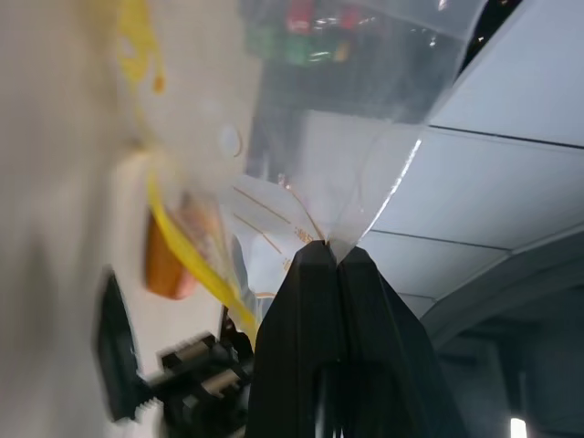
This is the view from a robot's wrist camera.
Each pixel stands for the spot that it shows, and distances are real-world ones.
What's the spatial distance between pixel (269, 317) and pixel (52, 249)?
I'd say 12.2 centimetres.
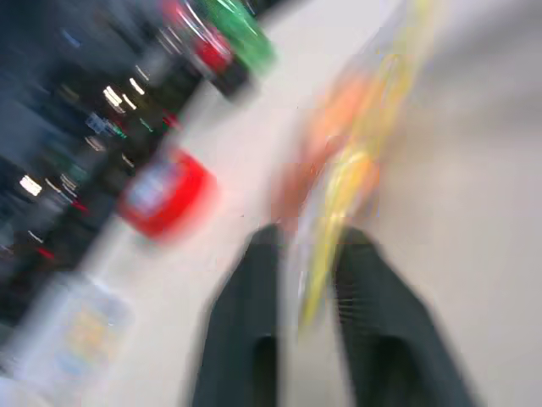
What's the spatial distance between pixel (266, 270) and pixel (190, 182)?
I'd say 31.9 centimetres.
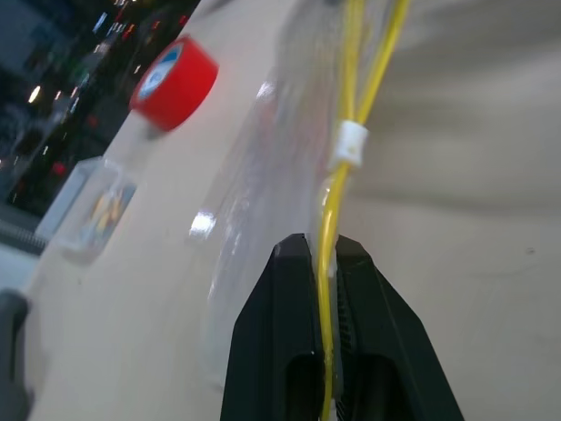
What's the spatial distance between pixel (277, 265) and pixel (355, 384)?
I'd say 2.6 centimetres.
